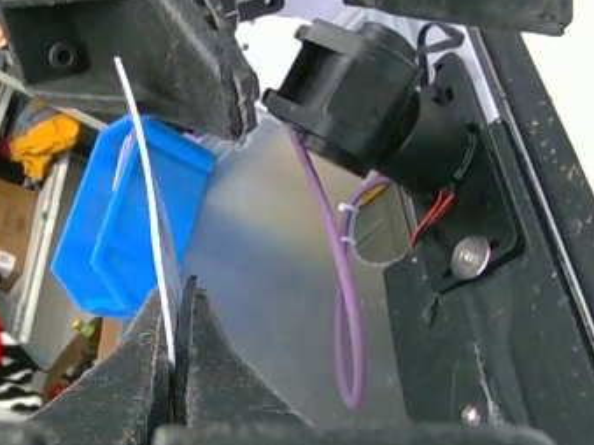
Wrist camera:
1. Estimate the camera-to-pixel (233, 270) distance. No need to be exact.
28 inches.
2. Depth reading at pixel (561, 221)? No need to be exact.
17 inches.
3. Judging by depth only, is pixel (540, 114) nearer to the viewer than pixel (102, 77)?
No.
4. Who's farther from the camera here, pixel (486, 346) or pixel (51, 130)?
Pixel (51, 130).
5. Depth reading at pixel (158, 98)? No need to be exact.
5 inches.
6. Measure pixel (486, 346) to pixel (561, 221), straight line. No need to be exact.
3 inches.
